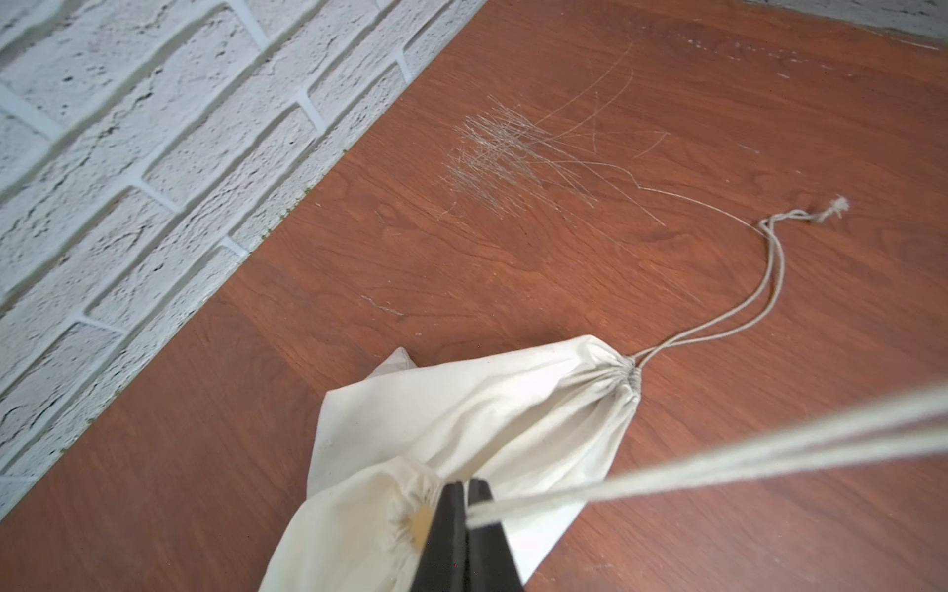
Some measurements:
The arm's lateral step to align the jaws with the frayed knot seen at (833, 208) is 30.0 centimetres to the right.
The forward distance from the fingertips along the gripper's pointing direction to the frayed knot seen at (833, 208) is 21.3 centimetres.
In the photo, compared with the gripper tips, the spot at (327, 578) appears lower.
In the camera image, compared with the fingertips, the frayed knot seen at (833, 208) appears higher.
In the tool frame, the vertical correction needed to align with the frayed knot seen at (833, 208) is 3.2 centimetres up.
